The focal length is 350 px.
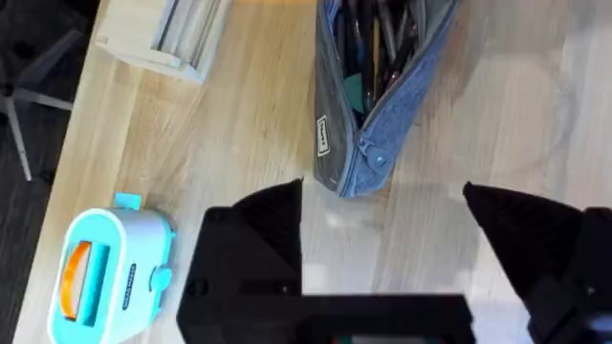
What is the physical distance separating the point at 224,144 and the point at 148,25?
150 millimetres

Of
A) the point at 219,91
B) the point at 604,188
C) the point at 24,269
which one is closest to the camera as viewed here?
the point at 604,188

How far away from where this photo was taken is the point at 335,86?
0.985 feet

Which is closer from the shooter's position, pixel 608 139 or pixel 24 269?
pixel 608 139

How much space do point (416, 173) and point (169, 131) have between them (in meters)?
0.290

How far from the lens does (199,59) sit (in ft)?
1.351

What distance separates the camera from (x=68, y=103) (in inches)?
53.11

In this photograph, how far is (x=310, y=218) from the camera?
37.7 centimetres

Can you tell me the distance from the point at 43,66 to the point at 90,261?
147.7 cm

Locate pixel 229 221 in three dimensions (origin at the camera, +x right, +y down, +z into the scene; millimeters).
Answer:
(-28, 18, 133)

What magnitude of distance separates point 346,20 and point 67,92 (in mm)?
1535

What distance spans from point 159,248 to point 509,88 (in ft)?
1.323

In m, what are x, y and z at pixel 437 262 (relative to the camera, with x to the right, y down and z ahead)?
(0.133, 0.086, 0.347)

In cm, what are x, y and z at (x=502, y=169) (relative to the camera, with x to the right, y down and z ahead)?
(19.7, -0.6, 34.5)

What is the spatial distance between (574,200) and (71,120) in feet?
1.893

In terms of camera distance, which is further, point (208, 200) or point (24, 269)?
point (24, 269)

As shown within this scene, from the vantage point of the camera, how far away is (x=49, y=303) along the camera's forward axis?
1.401 ft

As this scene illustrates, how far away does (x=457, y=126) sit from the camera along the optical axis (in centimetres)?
35.9

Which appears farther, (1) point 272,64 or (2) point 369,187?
(1) point 272,64

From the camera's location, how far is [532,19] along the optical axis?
35.7 centimetres

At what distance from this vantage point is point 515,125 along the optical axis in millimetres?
348

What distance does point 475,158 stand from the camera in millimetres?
351

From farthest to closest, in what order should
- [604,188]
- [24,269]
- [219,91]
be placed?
1. [24,269]
2. [219,91]
3. [604,188]
